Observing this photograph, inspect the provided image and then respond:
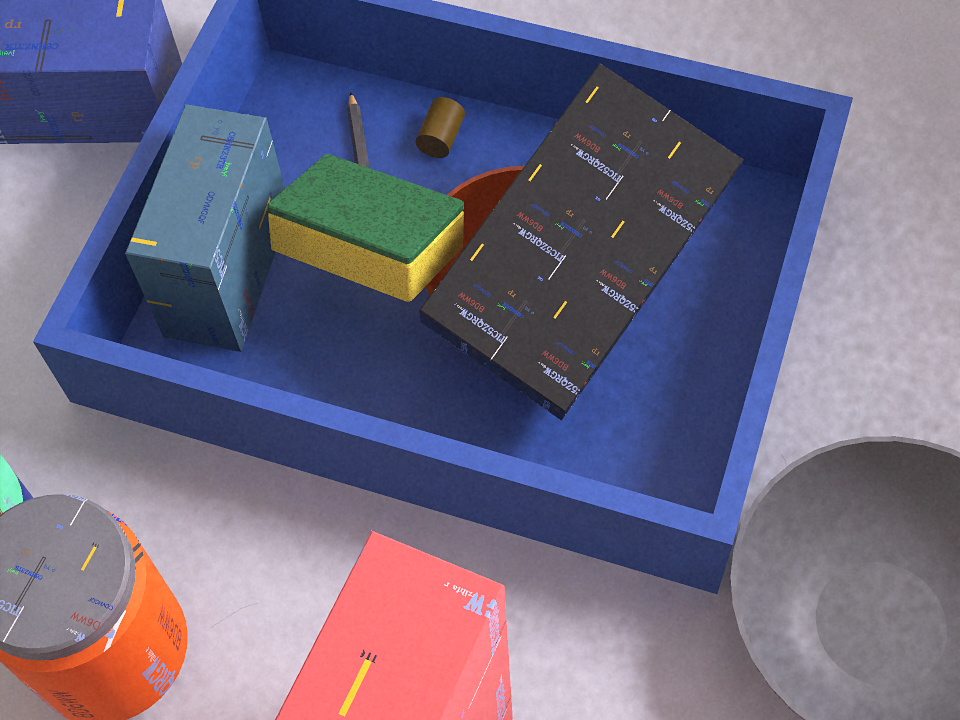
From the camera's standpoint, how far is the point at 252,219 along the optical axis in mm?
878

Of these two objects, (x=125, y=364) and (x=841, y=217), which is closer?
(x=125, y=364)

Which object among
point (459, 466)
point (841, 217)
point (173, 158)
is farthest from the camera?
point (841, 217)

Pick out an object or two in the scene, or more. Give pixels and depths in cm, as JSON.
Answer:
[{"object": "sponge", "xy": [366, 226], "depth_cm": 84.1}]

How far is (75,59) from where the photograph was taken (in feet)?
3.041

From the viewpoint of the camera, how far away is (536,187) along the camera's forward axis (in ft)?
2.732

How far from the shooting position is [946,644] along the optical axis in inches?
31.56

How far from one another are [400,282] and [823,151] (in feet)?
0.858

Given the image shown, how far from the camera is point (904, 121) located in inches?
38.30

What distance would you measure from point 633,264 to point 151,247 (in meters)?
0.269

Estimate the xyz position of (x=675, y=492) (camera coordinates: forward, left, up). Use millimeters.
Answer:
(851, -112, -76)

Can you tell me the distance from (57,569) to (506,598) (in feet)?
0.813

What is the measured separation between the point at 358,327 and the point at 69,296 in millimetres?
173

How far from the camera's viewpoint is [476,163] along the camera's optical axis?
0.966 meters

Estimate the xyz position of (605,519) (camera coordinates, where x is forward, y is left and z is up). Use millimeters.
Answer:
(783, -66, -84)

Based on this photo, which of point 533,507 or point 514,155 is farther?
point 514,155

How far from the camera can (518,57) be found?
3.079ft

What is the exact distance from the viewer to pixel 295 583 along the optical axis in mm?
836
